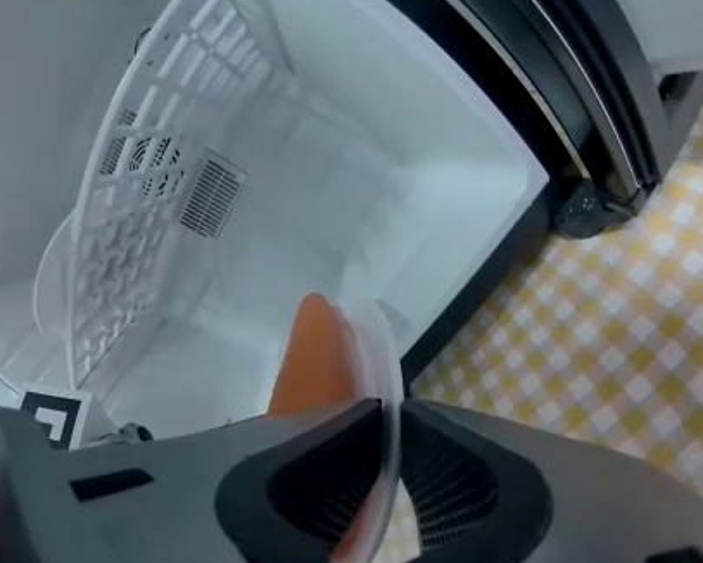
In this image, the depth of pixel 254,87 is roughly 23.9cm.
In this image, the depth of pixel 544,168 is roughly 11.0cm.
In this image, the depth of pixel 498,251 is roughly 13.1cm.
